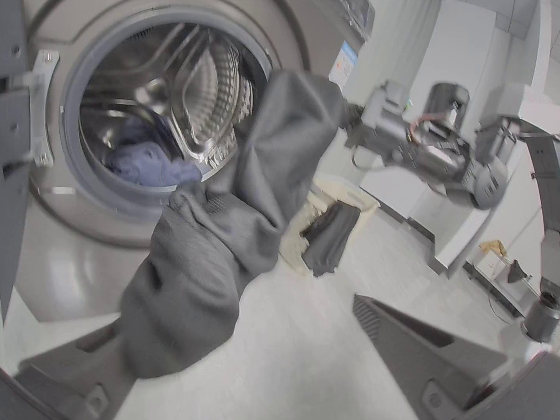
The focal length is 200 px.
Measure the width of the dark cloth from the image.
about 14.8 cm
